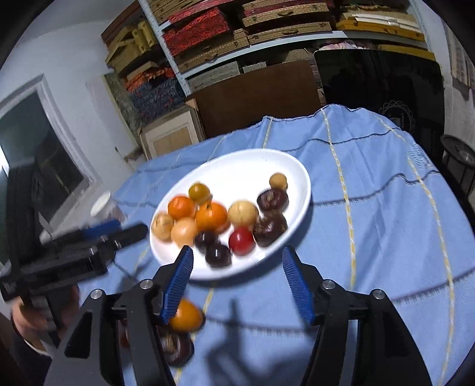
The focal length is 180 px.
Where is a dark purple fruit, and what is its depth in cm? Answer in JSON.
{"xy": [218, 254], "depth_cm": 19.7}
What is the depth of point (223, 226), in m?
0.244
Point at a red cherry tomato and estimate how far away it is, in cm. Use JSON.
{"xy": [241, 243], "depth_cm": 19.9}
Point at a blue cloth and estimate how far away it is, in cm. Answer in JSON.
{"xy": [383, 164], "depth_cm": 22.5}
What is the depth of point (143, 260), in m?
0.274
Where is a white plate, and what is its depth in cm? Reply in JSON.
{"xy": [236, 176], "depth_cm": 34.1}
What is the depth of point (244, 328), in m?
0.154
